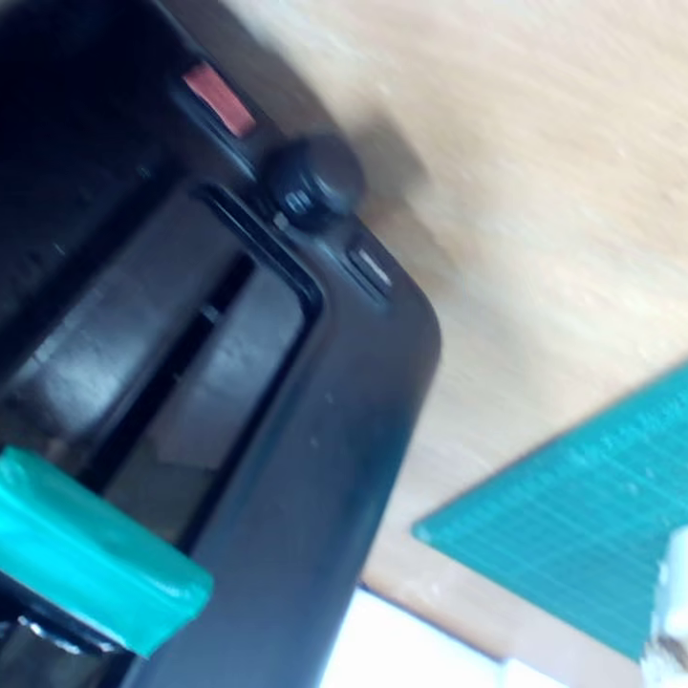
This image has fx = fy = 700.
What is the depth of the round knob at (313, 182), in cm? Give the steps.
Physical size ~ 3.7 cm
Edges: (274, 202), (358, 160)
Size in pixels = sqrt((358 - 274)**2 + (202 - 160)**2) = 94 px
Depth = focal length * physical size / size in pixels = 700 * 3.7 / 94 = 27.6 cm
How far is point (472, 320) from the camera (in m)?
0.374
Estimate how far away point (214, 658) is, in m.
0.198
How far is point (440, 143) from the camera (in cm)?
30.8
